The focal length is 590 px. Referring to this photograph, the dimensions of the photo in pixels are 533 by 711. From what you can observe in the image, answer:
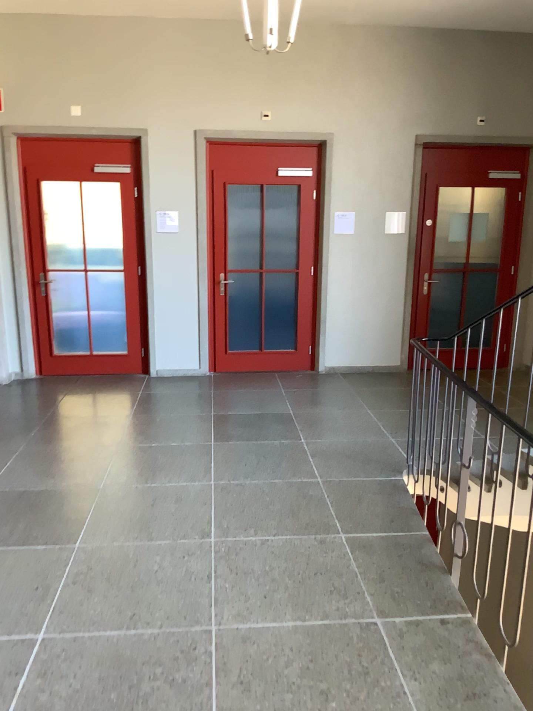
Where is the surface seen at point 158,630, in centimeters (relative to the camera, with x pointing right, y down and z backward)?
(-43, 114, -237)

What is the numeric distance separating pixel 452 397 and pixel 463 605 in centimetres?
99

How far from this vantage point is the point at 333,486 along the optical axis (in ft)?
12.1

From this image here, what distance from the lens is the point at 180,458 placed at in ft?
13.4

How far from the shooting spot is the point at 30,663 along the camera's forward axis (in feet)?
7.18

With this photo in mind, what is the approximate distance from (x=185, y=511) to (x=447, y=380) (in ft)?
5.32

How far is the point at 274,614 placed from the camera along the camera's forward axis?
248cm

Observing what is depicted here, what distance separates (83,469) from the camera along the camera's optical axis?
3885 mm

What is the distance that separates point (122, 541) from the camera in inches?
119

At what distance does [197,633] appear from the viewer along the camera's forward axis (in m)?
2.36

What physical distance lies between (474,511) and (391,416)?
8.25 feet

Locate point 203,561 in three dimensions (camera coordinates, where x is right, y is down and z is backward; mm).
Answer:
(-306, 1039, -2855)

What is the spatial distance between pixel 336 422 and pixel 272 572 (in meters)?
2.18

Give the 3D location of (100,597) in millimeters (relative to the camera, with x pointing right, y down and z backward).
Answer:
(-728, 1097, -2578)

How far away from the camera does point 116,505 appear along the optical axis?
3398 millimetres

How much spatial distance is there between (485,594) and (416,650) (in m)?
0.36

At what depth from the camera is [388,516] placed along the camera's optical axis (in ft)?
10.8
